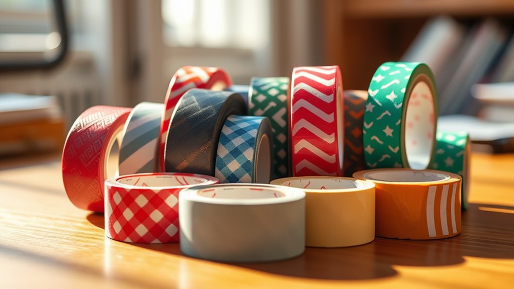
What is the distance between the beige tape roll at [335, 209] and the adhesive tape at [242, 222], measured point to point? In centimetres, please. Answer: 5.3 cm
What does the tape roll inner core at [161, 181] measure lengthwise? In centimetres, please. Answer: 4.6 cm
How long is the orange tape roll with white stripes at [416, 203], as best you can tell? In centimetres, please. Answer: 5.4 cm
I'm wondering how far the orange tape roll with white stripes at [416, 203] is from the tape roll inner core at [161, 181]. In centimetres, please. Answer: 12.6 cm
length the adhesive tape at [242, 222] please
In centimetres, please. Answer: 5.4 cm
